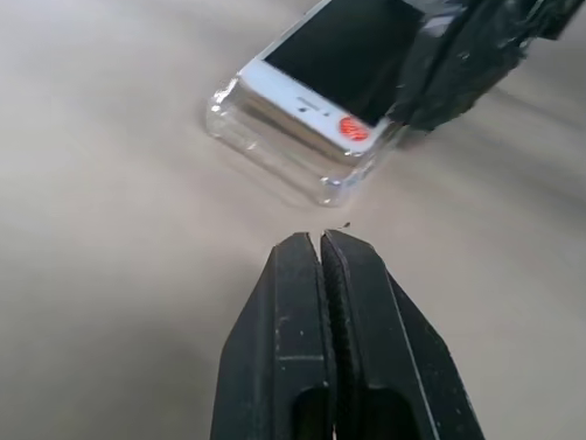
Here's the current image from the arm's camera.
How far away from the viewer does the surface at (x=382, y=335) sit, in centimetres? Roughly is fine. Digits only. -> 6
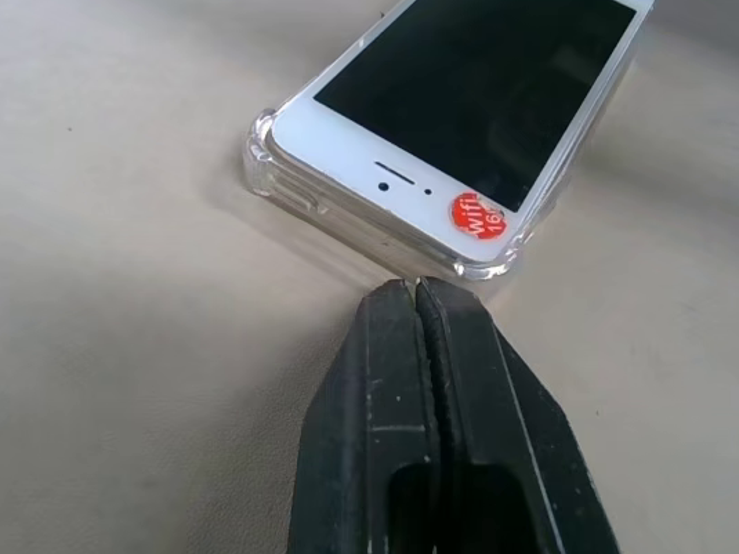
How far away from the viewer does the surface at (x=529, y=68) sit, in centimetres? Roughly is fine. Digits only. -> 13
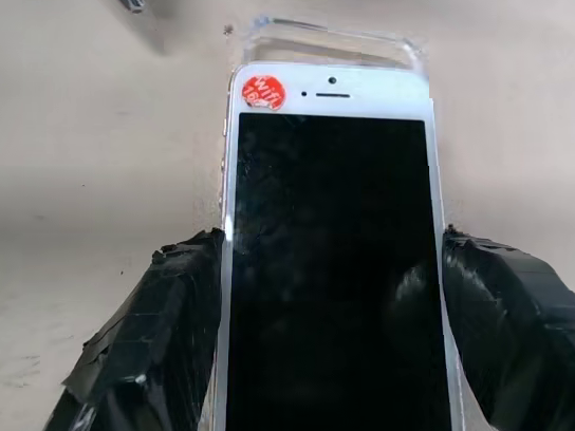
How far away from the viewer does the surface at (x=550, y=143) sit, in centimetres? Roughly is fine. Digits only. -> 13
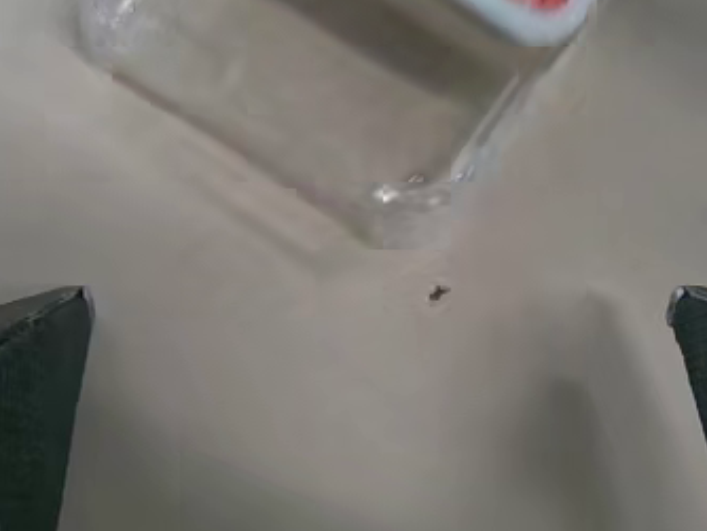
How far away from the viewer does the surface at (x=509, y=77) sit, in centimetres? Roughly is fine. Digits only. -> 13
